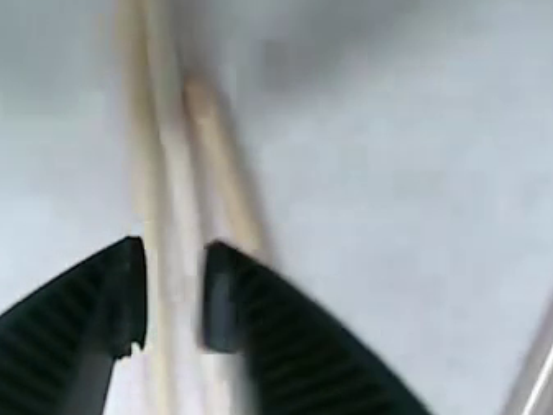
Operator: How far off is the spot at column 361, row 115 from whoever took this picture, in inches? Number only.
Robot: 6.0
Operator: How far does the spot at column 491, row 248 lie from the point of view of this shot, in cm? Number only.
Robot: 17.3
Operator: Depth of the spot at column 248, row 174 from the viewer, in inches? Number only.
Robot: 6.2
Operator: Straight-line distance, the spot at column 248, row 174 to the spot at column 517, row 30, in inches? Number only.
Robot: 2.3
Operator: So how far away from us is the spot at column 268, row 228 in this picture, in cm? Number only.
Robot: 16.4
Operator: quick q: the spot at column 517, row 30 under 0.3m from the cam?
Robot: yes
